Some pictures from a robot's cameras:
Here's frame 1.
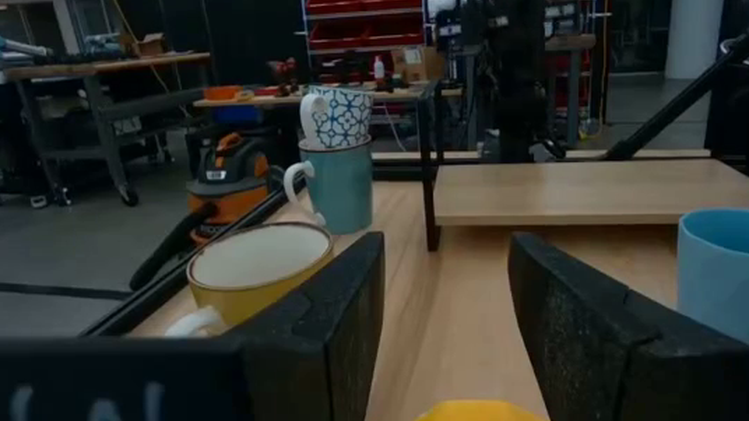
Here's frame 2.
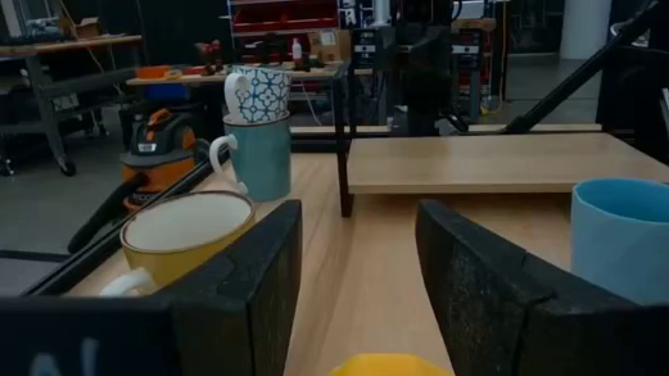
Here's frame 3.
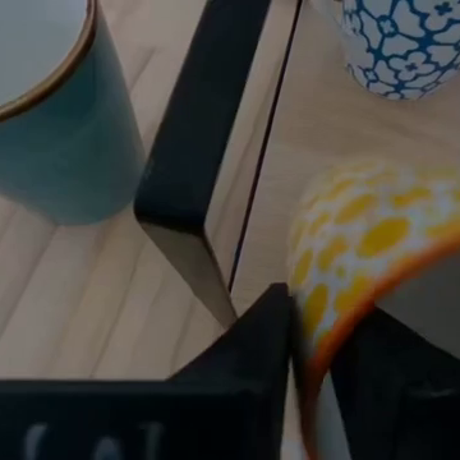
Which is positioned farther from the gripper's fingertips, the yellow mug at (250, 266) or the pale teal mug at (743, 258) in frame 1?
The pale teal mug

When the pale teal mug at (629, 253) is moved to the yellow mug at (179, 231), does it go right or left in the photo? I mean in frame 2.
Left

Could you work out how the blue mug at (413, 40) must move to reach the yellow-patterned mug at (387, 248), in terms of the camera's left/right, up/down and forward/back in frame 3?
Left by 3.8 cm, down by 8.7 cm and back by 9.6 cm

